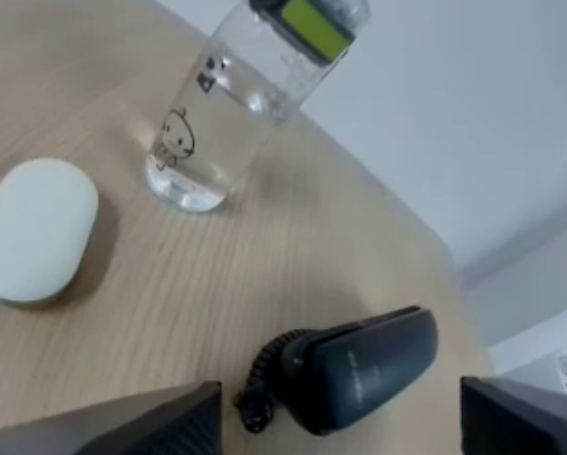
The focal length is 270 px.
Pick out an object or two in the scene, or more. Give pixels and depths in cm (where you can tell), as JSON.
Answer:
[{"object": "handset", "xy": [357, 366]}, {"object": "bottle", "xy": [257, 64], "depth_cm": 14.0}]

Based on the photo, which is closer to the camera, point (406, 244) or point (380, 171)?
point (406, 244)

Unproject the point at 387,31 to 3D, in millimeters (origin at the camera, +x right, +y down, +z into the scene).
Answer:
(152, -314, 369)

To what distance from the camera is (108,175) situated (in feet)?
0.544

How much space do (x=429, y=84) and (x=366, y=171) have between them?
8.13 inches

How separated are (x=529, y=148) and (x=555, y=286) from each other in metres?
0.441

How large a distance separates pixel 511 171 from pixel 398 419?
60.8cm

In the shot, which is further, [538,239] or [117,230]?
[538,239]

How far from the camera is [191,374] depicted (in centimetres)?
13.1

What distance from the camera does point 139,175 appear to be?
183 millimetres

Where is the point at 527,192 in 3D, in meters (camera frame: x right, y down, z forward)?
(0.608, -0.105, 0.529)

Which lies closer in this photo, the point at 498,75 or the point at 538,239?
the point at 498,75

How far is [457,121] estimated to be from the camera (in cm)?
44.8

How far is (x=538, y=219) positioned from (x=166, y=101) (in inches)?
35.13

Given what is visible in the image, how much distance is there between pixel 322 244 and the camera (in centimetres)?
27.9

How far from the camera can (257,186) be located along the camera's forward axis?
0.268m

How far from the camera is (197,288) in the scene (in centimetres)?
16.3

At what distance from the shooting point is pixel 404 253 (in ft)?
1.369
